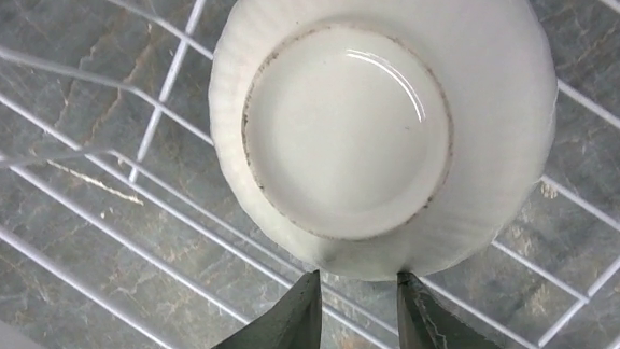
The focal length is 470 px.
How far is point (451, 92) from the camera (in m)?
0.116
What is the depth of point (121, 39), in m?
0.217
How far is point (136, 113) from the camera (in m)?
0.228
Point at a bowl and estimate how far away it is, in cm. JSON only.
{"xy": [383, 78], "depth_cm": 11.4}
